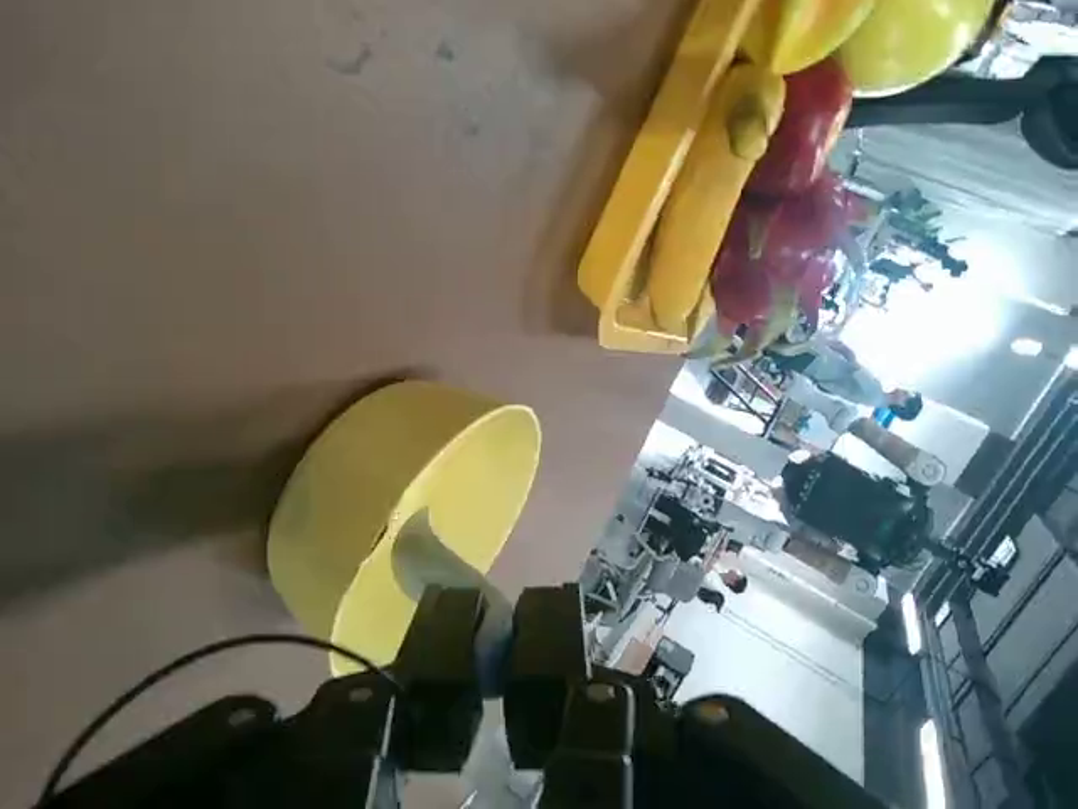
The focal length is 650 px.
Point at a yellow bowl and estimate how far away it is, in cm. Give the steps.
Pixel: (334, 514)
Endpoints: (326, 637), (463, 391)
Apparent span = √((463 - 326)² + (637 - 391)²) = 282 px
Real span ≈ 9.3 cm
Distance = focal length × real span / apparent span = 650 × 9.3 / 282 = 21.4 cm
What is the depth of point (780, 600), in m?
6.588
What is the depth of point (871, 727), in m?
5.566
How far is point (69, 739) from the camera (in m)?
0.190
